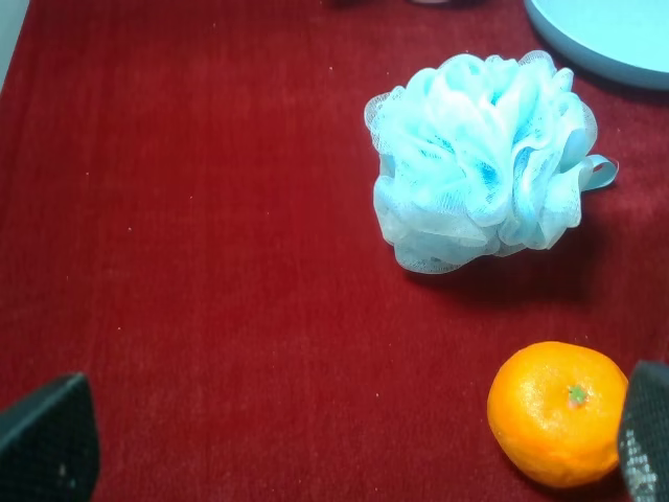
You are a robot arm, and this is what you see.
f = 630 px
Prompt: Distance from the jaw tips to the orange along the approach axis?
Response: 0.159 m

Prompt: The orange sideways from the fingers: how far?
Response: right: 0.104 m

